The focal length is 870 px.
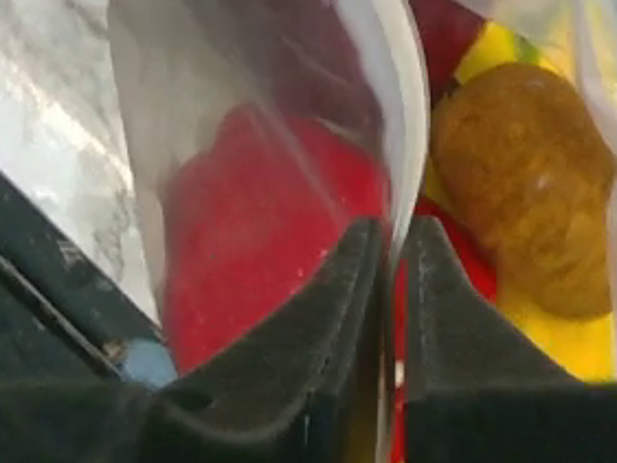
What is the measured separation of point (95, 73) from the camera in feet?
1.150

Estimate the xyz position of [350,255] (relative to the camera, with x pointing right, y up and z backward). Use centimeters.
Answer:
(0.6, -0.3, -12.7)

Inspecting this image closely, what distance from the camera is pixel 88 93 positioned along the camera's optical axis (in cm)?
35.2

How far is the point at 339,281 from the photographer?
0.114 meters

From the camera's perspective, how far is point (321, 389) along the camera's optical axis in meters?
0.081

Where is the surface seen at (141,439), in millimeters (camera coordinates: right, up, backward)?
(-6, -8, -37)

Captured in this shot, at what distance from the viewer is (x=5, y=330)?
370 mm

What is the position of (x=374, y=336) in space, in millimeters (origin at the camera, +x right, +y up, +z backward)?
(7, -11, -96)

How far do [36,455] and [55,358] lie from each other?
0.351 metres

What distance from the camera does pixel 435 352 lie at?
90 mm

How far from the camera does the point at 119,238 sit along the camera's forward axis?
36.0 centimetres

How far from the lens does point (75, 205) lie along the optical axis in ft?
1.180

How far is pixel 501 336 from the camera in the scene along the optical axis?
0.093 m
